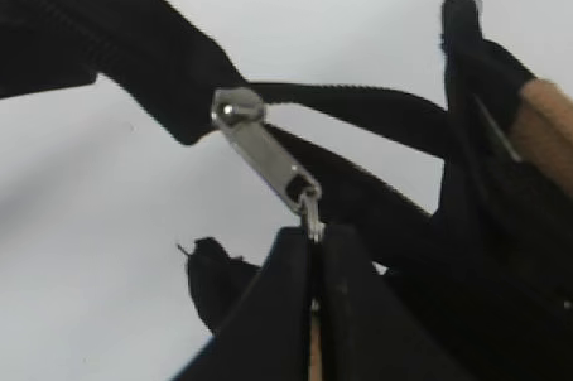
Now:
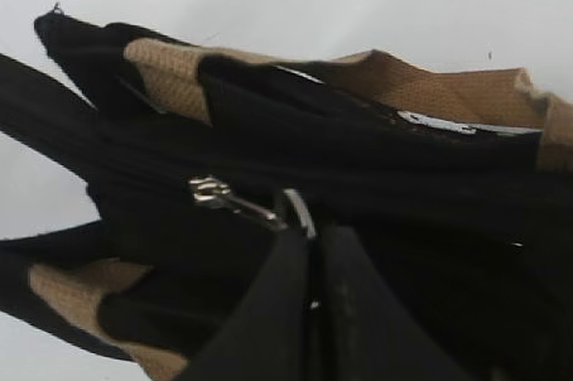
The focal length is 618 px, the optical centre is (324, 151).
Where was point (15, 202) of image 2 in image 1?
[133, 191]
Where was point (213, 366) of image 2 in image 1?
on the gripper
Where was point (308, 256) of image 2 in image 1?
on the gripper
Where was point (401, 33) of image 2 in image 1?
out of view
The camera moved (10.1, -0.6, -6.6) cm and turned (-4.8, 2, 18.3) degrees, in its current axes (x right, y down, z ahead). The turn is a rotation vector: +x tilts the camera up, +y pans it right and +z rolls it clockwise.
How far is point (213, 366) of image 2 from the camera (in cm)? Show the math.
In image 1: it moves with the camera, so can't triangulate
Estimated depth ~ 7.5 cm
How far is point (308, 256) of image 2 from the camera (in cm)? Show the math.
In image 1: it moves with the camera, so can't triangulate
Estimated depth ~ 10.4 cm
